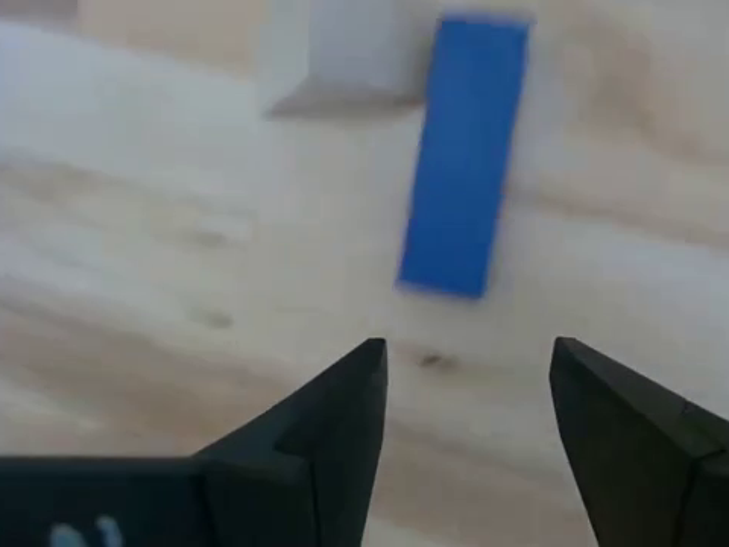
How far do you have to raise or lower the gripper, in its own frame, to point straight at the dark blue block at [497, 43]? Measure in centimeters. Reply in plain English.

In the end effector's frame, the vertical correction needed to align with the dark blue block at [497, 43] is 6.7 centimeters up.

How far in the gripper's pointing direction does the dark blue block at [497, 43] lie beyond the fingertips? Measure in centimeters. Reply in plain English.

Ignoring sideways offset, the dark blue block at [497, 43] is ahead of the fingertips along the approach axis by 4.7 centimeters.

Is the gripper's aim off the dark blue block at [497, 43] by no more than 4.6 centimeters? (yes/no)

no

